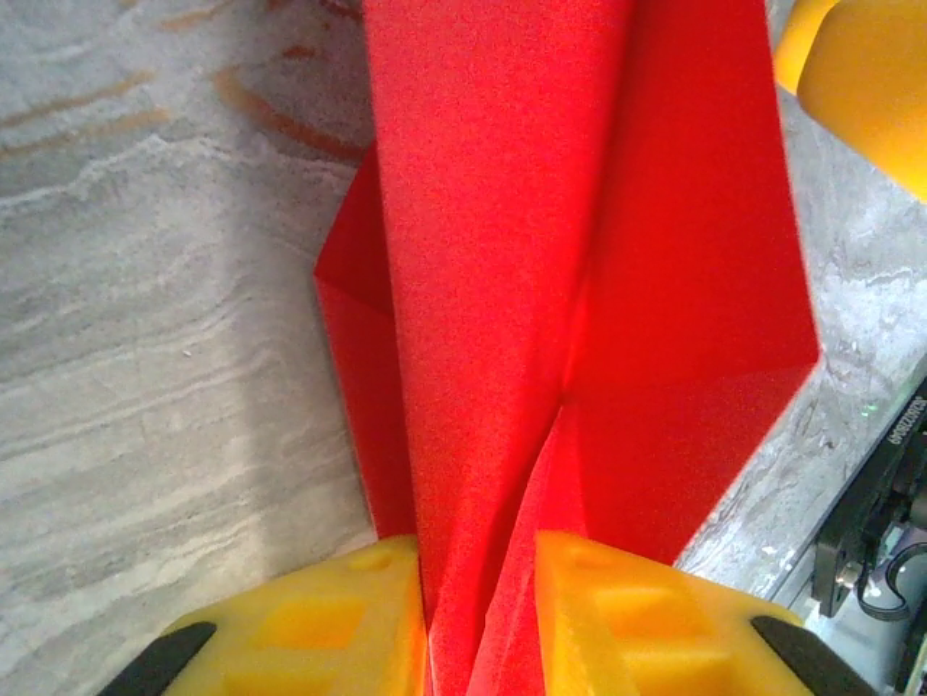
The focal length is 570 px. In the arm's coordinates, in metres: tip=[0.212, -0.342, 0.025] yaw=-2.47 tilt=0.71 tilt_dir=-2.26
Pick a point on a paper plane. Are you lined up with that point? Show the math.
Paper plane: pixel (493, 290)
Where the gripper would land, going straight down: (478, 562)
Gap right in the picture ≈ -0.001 m
Gap up in the picture ≈ 0.045 m
Picture right, in the arm's axes = (cos(yaw), sin(yaw)) = (cos(-2.47), sin(-2.47)) = (-0.783, -0.622)
Picture up, in the arm's axes = (-sin(yaw), cos(yaw)) = (0.622, -0.783)
Move = gap right * picture right + gap up * picture up = -0.001 * (-0.783, -0.622) + 0.045 * (0.622, -0.783) = (0.029, -0.035) m
Goal = tip + move = (0.212, -0.342) + (0.029, -0.035) = (0.241, -0.377) m
Distance to move = sqrt(0.029^2 + (-0.035)^2) = 0.045 m
Lined up (within 0.02 m)? 0.045 >= 0.02, so no
